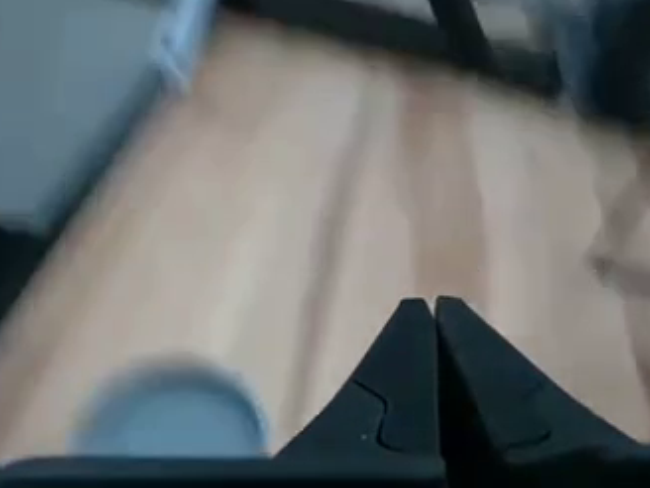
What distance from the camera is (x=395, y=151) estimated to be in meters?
0.459

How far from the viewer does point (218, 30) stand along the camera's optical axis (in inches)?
21.01

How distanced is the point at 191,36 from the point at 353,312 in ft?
0.902

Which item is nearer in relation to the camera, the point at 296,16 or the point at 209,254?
the point at 209,254

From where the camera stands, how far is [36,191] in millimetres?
370

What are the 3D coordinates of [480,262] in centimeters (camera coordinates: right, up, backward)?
(9.6, -1.2, -39.3)

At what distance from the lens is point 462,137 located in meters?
0.488

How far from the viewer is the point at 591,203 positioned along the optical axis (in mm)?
460

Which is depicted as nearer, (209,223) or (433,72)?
(209,223)

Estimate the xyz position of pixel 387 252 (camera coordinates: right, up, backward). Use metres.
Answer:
(0.038, -0.005, -0.384)

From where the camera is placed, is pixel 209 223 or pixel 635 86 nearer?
pixel 209 223

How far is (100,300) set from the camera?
1.059 feet

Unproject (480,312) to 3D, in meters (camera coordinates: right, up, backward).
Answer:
(0.089, -0.039, -0.364)

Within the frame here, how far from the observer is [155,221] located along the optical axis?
1.207 feet

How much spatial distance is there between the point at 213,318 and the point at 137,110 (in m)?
0.183

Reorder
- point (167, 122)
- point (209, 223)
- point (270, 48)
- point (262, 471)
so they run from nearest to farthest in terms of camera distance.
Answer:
point (262, 471), point (209, 223), point (167, 122), point (270, 48)

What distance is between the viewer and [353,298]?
0.353 m

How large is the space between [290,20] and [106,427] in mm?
418

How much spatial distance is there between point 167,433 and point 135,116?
267 mm

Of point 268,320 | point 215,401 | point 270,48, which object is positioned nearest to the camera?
point 215,401

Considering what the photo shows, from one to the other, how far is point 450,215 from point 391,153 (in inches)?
2.65

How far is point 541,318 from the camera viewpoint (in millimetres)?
370

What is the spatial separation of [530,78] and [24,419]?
0.461 metres
